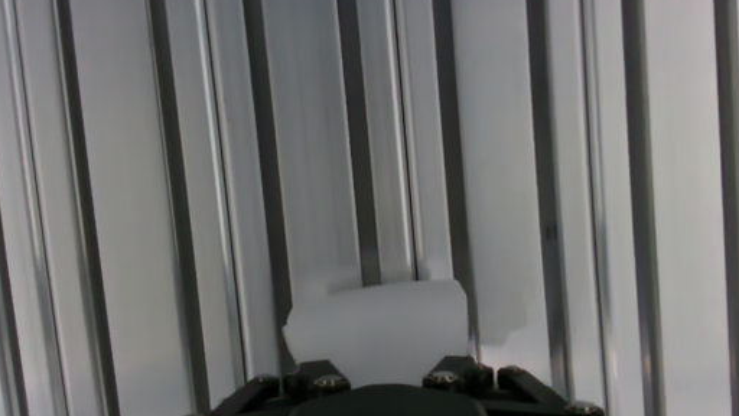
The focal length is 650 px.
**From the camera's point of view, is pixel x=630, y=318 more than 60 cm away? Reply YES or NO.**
NO

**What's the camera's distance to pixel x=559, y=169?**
about 28.0 cm

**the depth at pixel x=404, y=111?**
about 27.8 cm

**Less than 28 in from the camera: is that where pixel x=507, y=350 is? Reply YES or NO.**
YES

